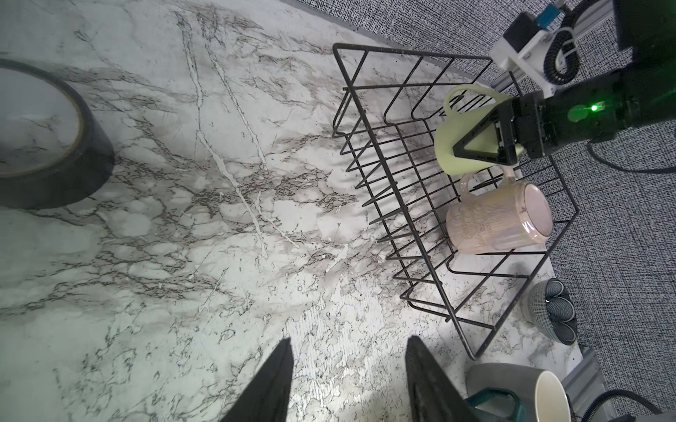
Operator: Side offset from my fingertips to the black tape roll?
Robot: From here, 0.214 meters to the left.
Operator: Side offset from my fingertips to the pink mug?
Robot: From here, 0.212 meters to the right.
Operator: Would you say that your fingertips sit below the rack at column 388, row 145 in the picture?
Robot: Yes.
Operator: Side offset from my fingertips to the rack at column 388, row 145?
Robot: From here, 0.078 meters to the right.
